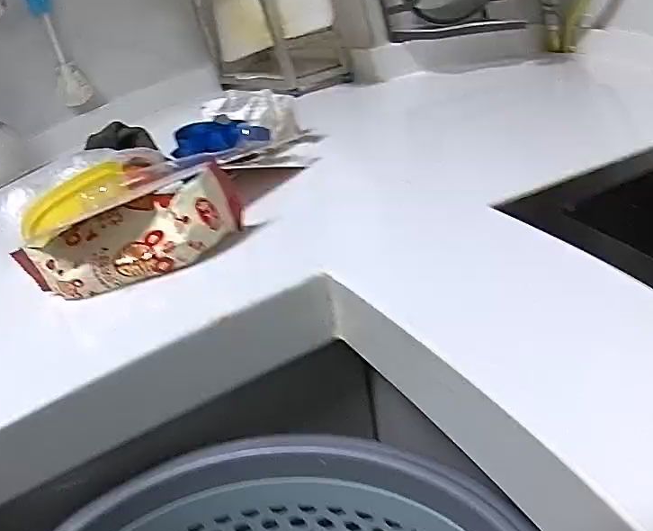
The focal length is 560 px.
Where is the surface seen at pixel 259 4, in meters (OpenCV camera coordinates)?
(-0.060, -0.303, 0.582)

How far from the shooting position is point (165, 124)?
64.7 centimetres

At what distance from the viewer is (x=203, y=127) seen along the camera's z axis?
0.36 m

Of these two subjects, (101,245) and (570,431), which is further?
(101,245)

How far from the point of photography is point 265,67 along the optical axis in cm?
66.2

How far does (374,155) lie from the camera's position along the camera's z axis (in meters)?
0.38

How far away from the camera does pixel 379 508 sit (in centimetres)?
23.7

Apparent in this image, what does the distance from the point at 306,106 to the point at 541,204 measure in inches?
13.26

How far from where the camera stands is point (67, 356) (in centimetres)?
22.7

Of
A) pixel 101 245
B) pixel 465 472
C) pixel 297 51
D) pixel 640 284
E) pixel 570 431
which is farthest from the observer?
pixel 297 51

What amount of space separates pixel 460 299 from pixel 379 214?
91 millimetres

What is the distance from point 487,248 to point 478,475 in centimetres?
9.8

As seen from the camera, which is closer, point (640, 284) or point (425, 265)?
point (640, 284)

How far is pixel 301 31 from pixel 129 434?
0.47 m

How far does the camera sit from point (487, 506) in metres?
0.20

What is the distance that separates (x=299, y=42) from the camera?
1.927 feet

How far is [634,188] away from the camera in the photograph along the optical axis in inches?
11.70

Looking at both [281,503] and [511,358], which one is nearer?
[511,358]

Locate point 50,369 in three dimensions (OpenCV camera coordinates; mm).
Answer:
(-122, 42, 221)

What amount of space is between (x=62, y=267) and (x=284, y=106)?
0.685 ft

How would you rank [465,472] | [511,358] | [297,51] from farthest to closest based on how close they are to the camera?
[297,51] > [465,472] > [511,358]

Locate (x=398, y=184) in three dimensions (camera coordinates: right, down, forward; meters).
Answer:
(0.042, -0.048, 0.323)

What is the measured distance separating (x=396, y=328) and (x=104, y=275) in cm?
15.2
